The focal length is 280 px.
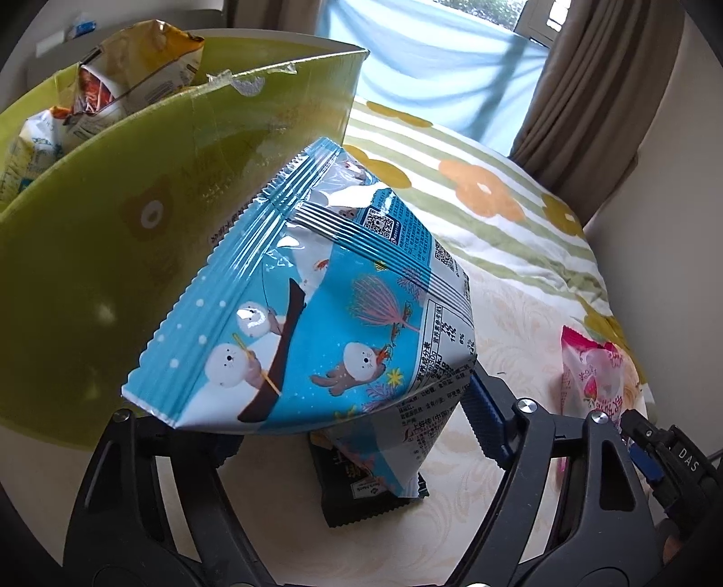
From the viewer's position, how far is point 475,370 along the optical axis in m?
0.09

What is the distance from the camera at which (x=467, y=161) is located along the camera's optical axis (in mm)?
810

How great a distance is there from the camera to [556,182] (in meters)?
1.01

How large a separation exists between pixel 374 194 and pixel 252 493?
135mm

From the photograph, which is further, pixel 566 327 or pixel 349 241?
pixel 566 327

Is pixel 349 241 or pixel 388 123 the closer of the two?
pixel 349 241

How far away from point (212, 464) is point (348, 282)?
0.06 m

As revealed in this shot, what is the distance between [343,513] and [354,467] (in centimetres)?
2.5

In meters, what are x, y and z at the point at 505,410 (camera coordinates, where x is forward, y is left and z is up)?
(0.070, -0.044, -0.041)

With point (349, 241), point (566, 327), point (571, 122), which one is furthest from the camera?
point (571, 122)

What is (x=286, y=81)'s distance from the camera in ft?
0.26

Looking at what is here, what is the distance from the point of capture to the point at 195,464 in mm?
47

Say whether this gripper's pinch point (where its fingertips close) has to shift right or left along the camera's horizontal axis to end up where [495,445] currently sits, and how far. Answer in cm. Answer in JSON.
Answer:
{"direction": "right", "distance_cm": 4.0}

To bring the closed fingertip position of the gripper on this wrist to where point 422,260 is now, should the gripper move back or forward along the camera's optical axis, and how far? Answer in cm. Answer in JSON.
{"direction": "back", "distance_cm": 4.9}

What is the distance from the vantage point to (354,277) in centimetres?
6.8

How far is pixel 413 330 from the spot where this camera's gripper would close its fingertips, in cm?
6.6

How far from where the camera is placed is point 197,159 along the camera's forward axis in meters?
0.06

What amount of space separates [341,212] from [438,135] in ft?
3.20

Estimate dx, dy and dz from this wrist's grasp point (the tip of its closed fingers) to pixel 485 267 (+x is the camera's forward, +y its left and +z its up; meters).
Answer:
(0.393, -0.249, 0.051)

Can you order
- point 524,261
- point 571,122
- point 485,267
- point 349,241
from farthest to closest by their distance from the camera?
point 571,122 > point 524,261 > point 485,267 > point 349,241

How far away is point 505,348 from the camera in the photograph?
6.98 inches

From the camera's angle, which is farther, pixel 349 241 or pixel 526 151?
pixel 526 151

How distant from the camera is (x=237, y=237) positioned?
61 mm

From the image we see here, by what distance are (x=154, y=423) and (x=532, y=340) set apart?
238mm

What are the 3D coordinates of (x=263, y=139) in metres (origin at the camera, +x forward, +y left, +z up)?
(0.087, 0.035, 0.049)

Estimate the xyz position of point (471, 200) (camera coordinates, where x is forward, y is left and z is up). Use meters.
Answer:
(0.675, -0.287, 0.199)

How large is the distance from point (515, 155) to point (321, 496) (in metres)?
1.31
